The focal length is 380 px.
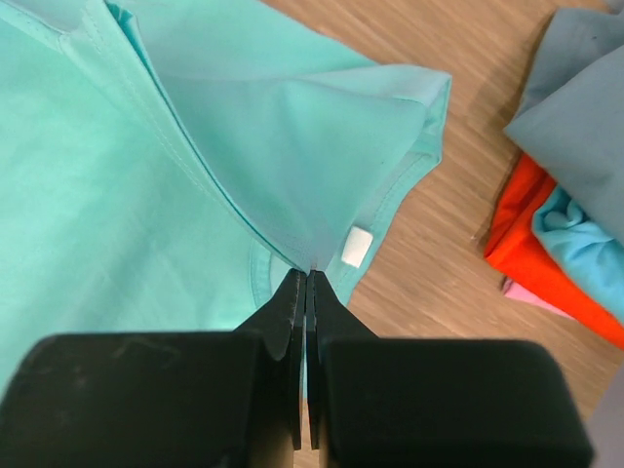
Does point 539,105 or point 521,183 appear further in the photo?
point 521,183

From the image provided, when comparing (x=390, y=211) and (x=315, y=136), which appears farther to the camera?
(x=390, y=211)

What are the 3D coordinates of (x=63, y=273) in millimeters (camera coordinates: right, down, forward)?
(-158, 25, 239)

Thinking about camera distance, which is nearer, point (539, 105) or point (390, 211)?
point (539, 105)

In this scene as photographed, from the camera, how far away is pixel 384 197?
0.880 feet

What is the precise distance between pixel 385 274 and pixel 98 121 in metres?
0.216

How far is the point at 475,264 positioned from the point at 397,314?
0.073 m

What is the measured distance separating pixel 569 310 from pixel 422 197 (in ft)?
0.440

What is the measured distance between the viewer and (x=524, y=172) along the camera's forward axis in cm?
28.0

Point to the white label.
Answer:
[357,245]

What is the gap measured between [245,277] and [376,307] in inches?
3.91

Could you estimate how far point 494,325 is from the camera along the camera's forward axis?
0.302 m

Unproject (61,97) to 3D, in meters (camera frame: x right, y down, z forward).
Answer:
(-0.153, -0.083, 0.230)

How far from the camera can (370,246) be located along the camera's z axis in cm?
26.8

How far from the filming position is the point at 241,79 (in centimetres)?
24.5

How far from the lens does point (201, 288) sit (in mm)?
255

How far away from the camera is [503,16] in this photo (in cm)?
28.3

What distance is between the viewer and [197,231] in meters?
0.253

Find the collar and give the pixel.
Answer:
[310,255]
